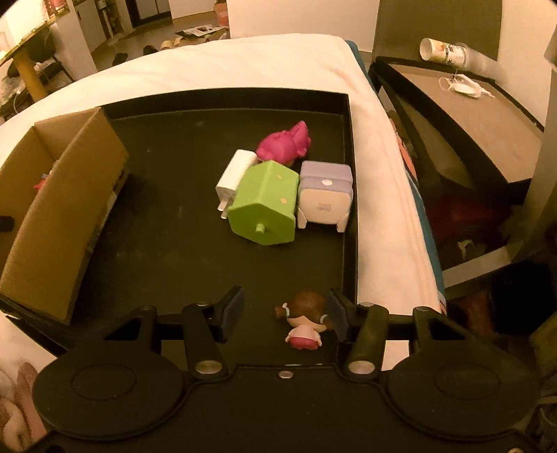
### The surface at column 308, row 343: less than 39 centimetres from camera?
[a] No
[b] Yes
[b] Yes

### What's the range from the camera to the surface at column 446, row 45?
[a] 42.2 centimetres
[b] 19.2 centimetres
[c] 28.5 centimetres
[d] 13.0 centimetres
[a] 42.2 centimetres

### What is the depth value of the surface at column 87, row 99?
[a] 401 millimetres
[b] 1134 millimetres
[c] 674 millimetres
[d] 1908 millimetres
[a] 401 millimetres

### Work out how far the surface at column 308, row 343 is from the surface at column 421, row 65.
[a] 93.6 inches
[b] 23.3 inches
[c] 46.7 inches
[b] 23.3 inches

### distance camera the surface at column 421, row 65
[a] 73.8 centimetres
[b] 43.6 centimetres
[b] 43.6 centimetres

